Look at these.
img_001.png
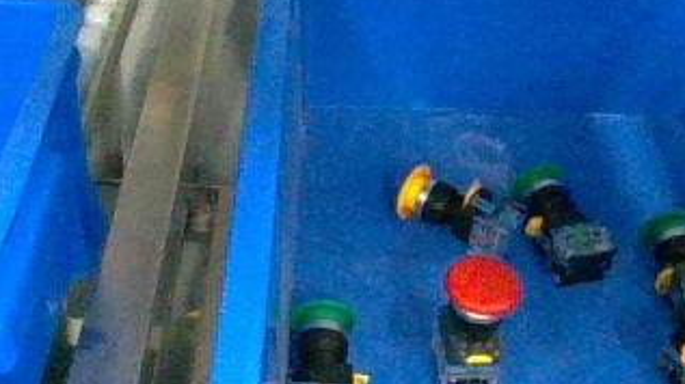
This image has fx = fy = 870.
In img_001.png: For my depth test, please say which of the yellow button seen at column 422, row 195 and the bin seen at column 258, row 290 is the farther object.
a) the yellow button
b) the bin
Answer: a
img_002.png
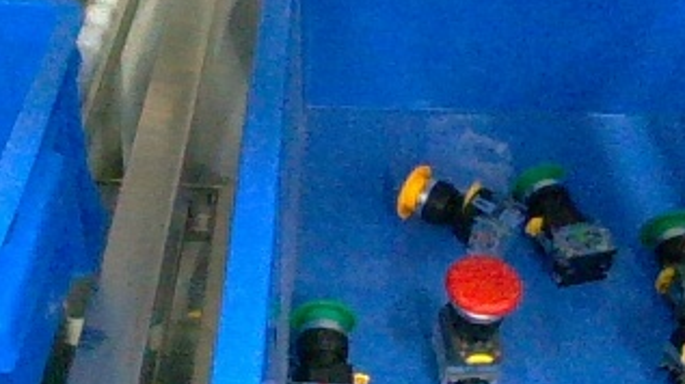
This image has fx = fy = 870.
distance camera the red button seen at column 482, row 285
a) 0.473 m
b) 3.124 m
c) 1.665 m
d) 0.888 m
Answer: a
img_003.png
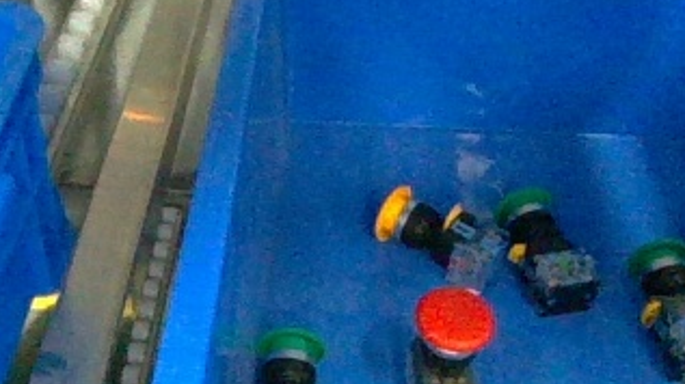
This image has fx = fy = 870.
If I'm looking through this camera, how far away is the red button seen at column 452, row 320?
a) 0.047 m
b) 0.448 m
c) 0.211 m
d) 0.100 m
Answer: b
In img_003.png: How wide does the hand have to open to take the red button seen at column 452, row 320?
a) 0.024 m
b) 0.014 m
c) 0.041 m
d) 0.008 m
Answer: c
